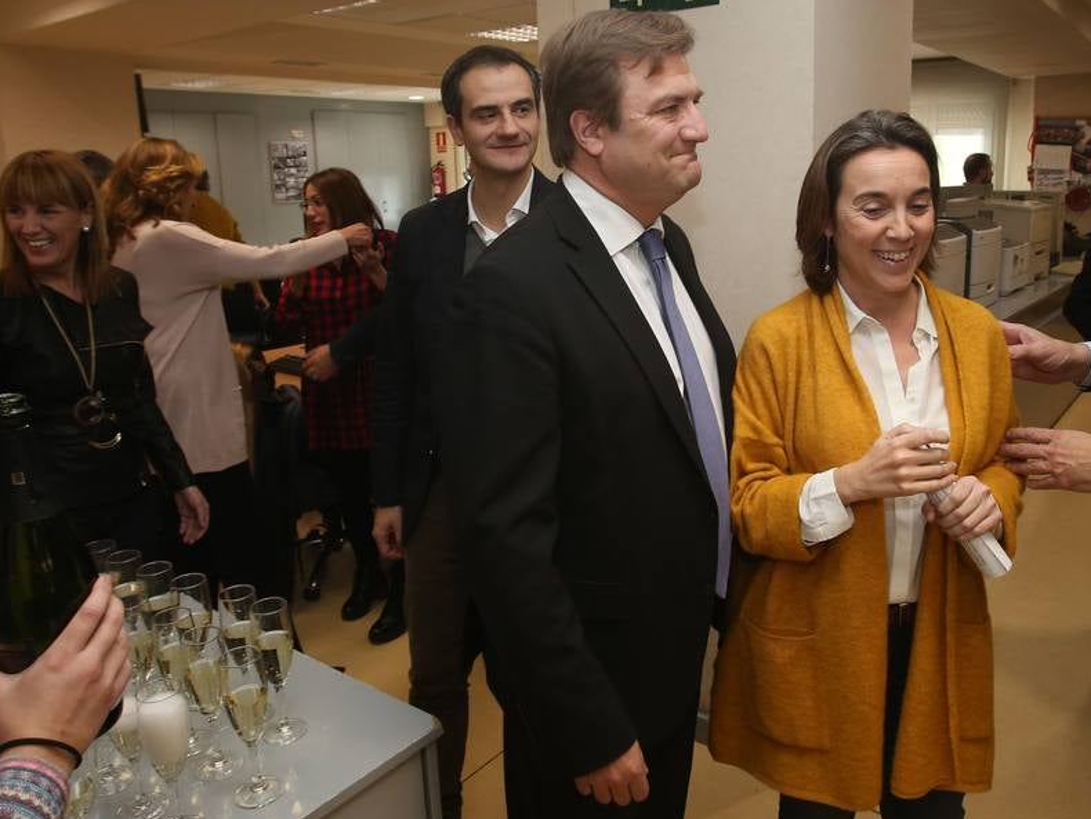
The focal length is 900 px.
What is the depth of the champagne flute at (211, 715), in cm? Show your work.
Edge pixels: (207, 633), (218, 780)
Actual size ~ 21.9 cm
Apparent size = sqrt((218 - 207)**2 + (780 - 633)**2) = 147 px
Depth = focal length * actual size / apparent size = 900 * 21.9 / 147 = 134.1 cm
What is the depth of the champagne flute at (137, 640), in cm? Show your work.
Edge pixels: (132, 606), (142, 683)
Actual size ~ 11.9 cm
Apparent size = sqrt((142 - 132)**2 + (683 - 606)**2) = 78 px
Depth = focal length * actual size / apparent size = 900 * 11.9 / 78 = 137.3 cm
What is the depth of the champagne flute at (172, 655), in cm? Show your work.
Edge pixels: (155, 613), (186, 690)
Actual size ~ 12.8 cm
Apparent size = sqrt((186 - 155)**2 + (690 - 613)**2) = 83 px
Depth = focal length * actual size / apparent size = 900 * 12.8 / 83 = 138.8 cm
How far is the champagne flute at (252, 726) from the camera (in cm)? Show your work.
Edge pixels: (242, 643), (257, 809)
Actual size ~ 23.8 cm
Apparent size = sqrt((257 - 242)**2 + (809 - 643)**2) = 167 px
Depth = focal length * actual size / apparent size = 900 * 23.8 / 167 = 128.3 cm
